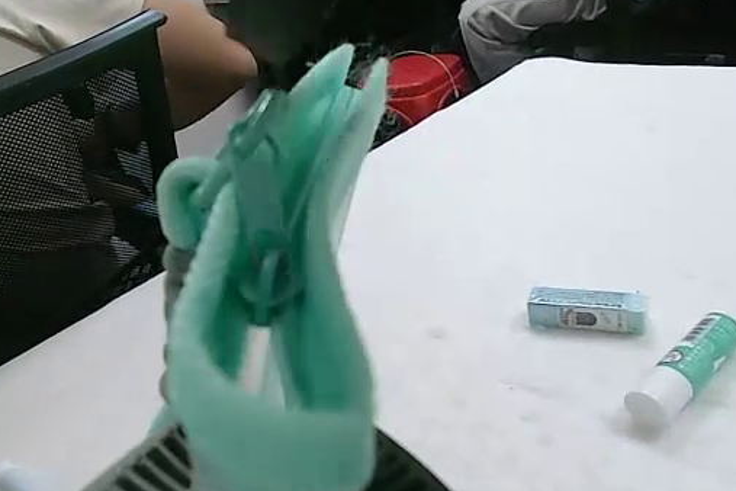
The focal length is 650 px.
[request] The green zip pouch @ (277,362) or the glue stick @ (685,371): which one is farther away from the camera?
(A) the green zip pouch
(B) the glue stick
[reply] (B)
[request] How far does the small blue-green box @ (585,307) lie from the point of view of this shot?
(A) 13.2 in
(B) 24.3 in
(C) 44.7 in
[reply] (A)
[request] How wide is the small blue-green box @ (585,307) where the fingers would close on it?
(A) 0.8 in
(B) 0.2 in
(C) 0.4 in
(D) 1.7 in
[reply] (A)
